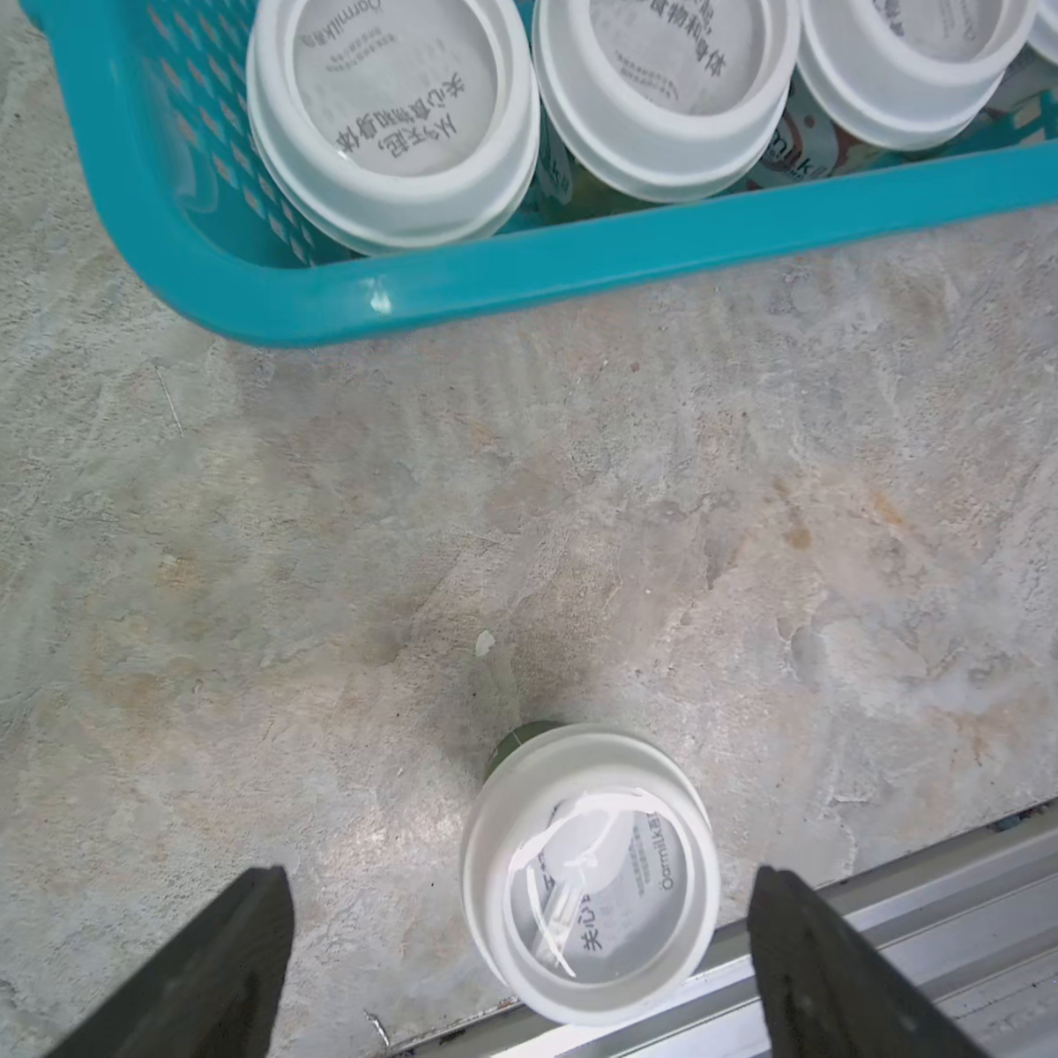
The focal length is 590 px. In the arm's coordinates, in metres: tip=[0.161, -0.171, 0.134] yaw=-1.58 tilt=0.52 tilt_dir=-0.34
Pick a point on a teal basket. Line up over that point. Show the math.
Teal basket: pixel (708, 248)
Spot straight below the gripper: (463, 707)
Offset right in the picture ≈ 0.043 m
Offset up in the picture ≈ 0.110 m
Picture right, in the arm's axes = (cos(yaw), sin(yaw)) = (cos(-1.58), sin(-1.58)) = (-0.009, -1.000)
Picture up, in the arm's axes = (-sin(yaw), cos(yaw)) = (1.000, -0.009)
Move = offset right · picture right + offset up · picture up = 0.043 · (-0.009, -1.000) + 0.110 · (1.000, -0.009) = (0.110, -0.044) m
Target = tip + move = (0.161, -0.171) + (0.110, -0.044) = (0.271, -0.215) m
Distance to move = √(0.110² + (-0.044)²) = 0.118 m
Lined up to begin with (within 0.02 m)? 0.118 ≥ 0.02, so no
